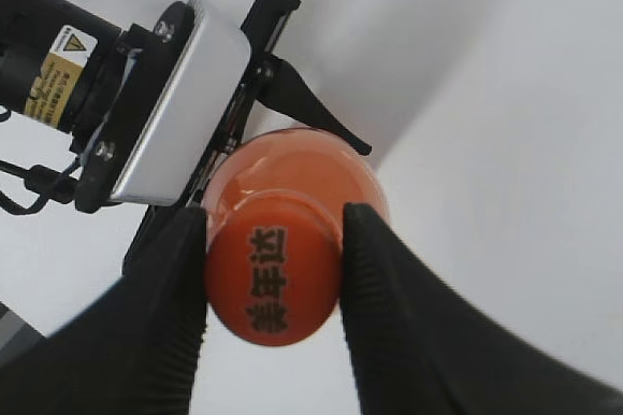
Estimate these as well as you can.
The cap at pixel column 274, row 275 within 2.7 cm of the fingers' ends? Yep
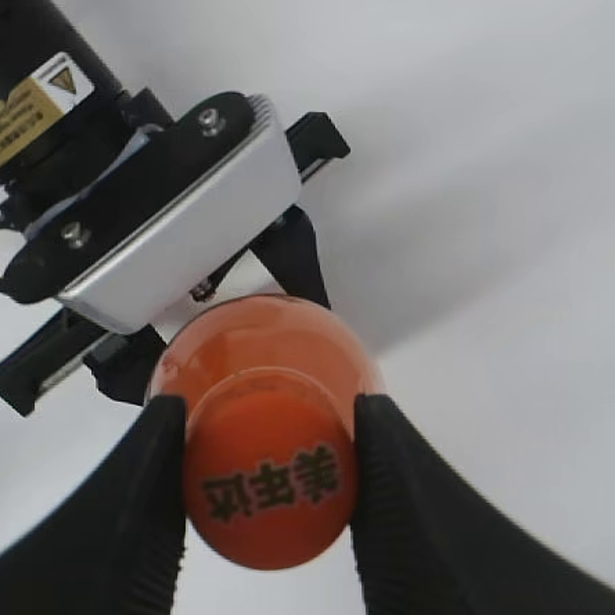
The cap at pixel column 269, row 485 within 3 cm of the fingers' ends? Yep
